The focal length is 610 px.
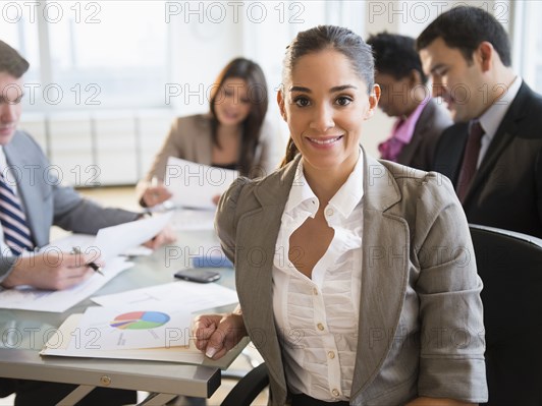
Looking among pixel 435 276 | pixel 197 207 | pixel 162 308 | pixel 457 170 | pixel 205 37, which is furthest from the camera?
pixel 205 37

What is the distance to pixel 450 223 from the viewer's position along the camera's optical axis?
1.18m

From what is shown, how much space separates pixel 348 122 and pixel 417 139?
1.30 metres

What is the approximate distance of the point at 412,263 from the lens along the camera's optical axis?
1210 millimetres

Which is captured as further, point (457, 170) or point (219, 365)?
point (457, 170)

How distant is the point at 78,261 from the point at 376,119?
2.44 meters

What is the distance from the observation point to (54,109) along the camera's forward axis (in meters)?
6.81

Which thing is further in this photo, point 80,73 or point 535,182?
point 80,73

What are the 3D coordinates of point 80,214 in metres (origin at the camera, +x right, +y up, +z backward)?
(-0.72, -0.04, -2.31)

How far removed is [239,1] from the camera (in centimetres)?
645

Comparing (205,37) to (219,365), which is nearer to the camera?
(219,365)

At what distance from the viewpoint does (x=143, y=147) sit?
678cm

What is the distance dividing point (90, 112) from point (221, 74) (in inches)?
166

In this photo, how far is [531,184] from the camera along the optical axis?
1.76 m

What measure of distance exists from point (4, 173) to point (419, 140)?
1.57 metres

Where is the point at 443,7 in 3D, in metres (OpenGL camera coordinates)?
(0.89, 1.01, -3.15)

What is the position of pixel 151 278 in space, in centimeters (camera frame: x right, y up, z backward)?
(-36, -23, -183)

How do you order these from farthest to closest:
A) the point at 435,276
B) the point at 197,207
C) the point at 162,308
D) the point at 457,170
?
the point at 197,207 → the point at 457,170 → the point at 162,308 → the point at 435,276

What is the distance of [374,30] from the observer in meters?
3.58

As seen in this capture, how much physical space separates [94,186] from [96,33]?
1.68 meters

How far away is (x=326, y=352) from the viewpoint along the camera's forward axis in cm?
126

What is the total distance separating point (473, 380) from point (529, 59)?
211 cm

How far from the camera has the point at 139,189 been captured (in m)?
2.75
